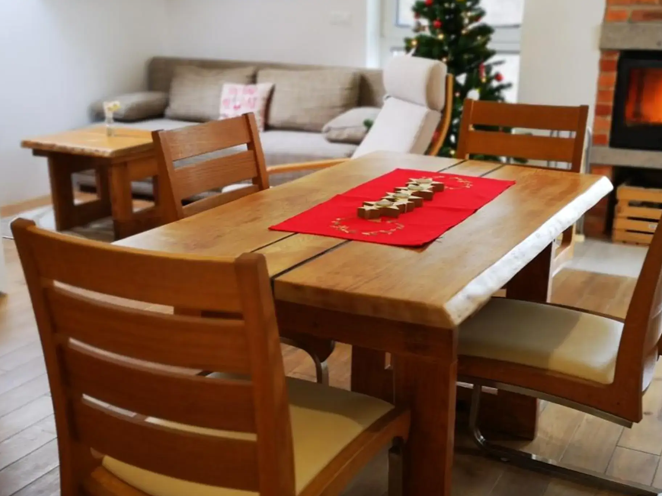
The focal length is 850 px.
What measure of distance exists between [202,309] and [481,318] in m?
1.11

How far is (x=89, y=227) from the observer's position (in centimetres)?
483

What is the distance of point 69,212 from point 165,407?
3.65 metres

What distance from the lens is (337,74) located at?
5400mm

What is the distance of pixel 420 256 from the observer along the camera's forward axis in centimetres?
172

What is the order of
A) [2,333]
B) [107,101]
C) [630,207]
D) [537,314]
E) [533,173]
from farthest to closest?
[107,101]
[630,207]
[2,333]
[533,173]
[537,314]

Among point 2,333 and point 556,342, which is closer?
point 556,342

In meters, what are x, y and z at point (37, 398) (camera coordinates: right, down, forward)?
(-0.95, 0.49, 2.78)

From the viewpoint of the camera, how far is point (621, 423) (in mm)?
1769

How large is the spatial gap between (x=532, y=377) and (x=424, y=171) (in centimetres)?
88

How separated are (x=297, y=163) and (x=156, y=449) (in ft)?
9.35

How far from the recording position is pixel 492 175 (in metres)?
2.52

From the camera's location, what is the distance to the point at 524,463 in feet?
7.66

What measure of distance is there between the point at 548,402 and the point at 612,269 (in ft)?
6.52

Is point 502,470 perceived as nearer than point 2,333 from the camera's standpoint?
Yes

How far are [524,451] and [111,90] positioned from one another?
14.6 feet

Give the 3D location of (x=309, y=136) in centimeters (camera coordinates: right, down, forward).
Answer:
(-13, -68, 525)

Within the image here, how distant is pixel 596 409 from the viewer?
1.81 m

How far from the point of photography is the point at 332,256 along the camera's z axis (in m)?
1.72

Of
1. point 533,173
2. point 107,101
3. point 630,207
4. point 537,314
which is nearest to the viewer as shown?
point 537,314

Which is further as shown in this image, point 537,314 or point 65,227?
point 65,227

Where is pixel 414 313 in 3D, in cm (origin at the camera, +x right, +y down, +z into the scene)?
(14, 11, 146)

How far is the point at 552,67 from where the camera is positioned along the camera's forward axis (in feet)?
15.0
